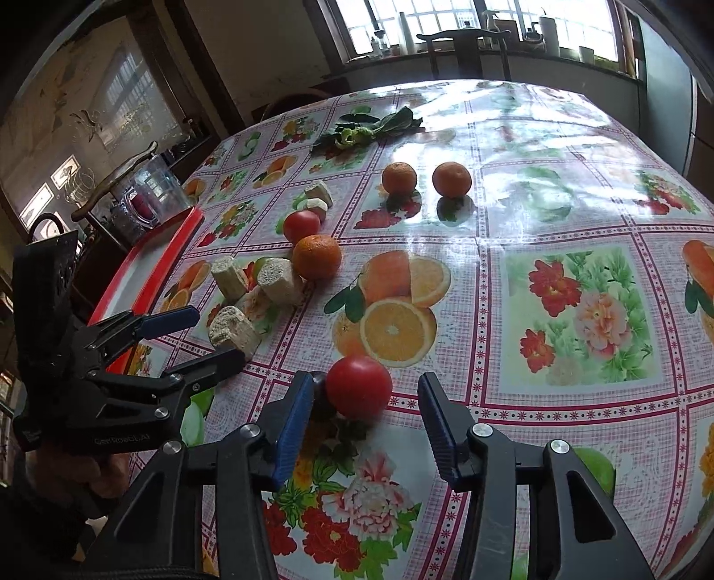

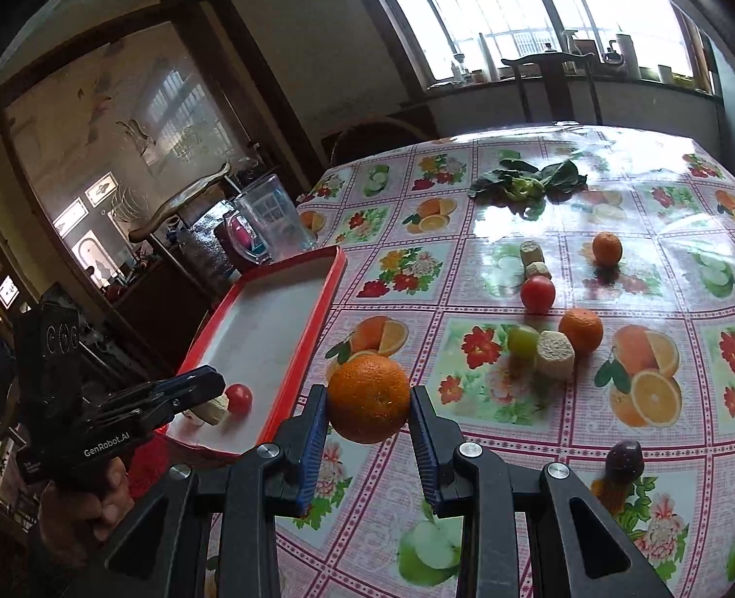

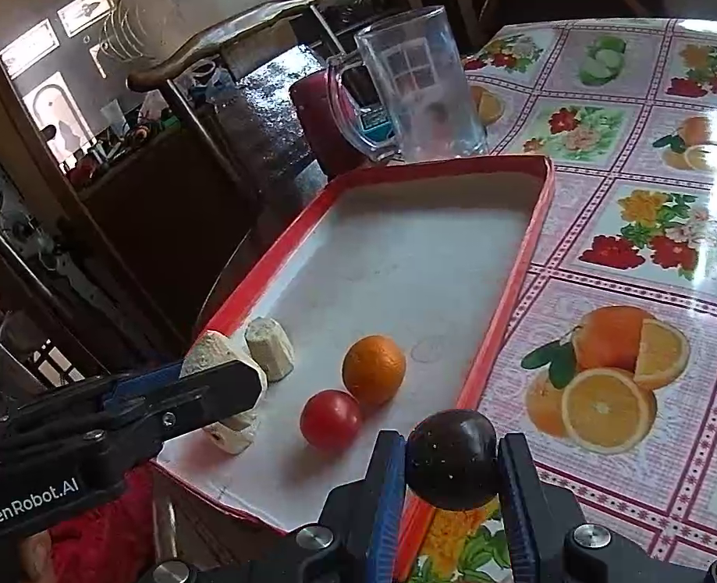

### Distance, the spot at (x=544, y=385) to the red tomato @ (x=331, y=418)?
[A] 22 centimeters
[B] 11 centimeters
B

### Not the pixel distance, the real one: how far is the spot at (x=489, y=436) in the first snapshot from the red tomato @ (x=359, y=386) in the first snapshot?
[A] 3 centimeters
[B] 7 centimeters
B

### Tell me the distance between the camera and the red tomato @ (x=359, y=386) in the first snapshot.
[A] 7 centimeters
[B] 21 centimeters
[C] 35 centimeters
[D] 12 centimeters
D

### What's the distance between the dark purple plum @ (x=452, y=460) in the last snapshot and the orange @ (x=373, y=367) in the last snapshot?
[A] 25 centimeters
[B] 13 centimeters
B

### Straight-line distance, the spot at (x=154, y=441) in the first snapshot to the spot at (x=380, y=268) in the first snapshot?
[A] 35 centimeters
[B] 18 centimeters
B

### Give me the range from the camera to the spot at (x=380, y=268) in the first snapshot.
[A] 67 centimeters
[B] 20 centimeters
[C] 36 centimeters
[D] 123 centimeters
B

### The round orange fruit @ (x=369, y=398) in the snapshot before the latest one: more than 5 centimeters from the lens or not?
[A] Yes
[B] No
A

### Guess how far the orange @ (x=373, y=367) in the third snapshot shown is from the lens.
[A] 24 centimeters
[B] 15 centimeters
A

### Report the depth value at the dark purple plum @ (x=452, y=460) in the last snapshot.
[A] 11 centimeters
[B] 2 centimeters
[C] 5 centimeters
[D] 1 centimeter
A

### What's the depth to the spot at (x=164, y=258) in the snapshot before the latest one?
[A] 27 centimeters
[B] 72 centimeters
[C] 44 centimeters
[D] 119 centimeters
B

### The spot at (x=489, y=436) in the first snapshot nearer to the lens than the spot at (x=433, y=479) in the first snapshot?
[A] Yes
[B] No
A

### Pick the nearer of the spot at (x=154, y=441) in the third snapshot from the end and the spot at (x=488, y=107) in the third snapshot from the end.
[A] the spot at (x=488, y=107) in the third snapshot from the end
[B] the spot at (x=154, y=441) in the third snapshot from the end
B

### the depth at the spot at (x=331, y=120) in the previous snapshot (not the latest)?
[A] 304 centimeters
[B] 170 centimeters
B

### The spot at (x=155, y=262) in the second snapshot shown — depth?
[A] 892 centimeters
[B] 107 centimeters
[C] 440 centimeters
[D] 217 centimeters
B

